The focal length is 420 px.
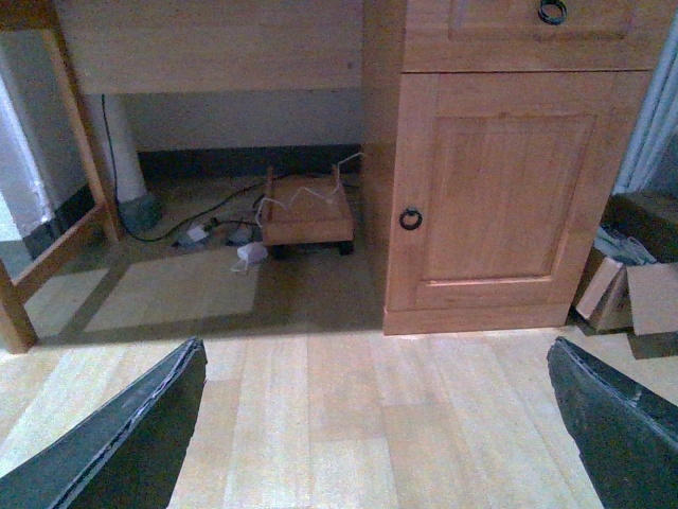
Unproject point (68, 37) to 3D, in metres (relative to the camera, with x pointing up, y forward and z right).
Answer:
(0.564, 1.062, -0.689)

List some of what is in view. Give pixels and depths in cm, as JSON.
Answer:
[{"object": "cupboard door", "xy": [499, 191], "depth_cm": 77.0}, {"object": "cardboard box", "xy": [636, 292], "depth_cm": 78.2}]

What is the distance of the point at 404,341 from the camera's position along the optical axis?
90.2cm

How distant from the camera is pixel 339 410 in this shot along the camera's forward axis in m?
0.75

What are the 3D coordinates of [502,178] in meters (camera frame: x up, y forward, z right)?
(0.146, 0.758, 0.294)

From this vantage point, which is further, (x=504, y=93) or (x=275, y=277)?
(x=275, y=277)

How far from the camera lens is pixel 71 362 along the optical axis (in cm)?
86.9

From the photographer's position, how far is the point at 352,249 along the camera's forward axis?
1.24m

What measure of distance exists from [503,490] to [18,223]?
130.8 centimetres

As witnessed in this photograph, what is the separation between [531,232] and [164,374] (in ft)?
2.75

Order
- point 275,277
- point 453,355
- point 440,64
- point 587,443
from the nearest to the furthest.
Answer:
point 587,443, point 440,64, point 453,355, point 275,277

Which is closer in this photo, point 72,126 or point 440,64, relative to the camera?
point 440,64

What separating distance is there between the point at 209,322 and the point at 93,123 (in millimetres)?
703

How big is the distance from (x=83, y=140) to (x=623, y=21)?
1.27 m

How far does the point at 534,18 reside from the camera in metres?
0.63

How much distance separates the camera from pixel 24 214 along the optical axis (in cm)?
115.6

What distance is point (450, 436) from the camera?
69.9 centimetres

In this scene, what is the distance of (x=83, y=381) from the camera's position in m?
0.82
